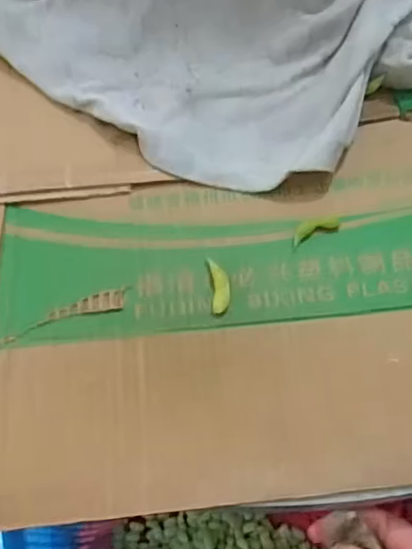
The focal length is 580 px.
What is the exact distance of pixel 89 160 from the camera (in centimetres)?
47.9

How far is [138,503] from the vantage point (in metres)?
0.35

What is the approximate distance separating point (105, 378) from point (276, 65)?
1.087 feet

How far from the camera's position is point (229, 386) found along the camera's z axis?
1.264 feet

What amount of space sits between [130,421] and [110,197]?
0.18 meters

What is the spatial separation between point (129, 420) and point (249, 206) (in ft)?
0.63

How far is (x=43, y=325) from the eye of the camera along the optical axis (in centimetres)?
40.8

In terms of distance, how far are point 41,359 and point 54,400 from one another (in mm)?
31

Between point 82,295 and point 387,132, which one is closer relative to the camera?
point 82,295

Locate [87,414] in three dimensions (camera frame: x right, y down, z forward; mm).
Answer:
(-76, 90, 374)

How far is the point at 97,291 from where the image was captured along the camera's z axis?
1.389ft

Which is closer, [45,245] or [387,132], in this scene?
[45,245]

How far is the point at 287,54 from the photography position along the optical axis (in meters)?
0.54

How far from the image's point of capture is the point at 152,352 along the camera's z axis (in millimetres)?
395

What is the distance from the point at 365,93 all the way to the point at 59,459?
0.39m

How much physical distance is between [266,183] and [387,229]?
101mm

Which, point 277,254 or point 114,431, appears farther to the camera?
point 277,254

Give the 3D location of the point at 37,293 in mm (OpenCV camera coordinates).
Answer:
(-121, 14, 421)

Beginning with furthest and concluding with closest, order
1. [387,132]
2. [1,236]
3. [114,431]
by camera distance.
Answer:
[387,132], [1,236], [114,431]

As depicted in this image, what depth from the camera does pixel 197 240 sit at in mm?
444

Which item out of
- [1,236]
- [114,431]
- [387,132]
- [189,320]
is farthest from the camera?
[387,132]

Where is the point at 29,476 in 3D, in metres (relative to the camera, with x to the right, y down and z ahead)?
(-0.108, 0.123, 0.356)

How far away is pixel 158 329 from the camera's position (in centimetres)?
40.5
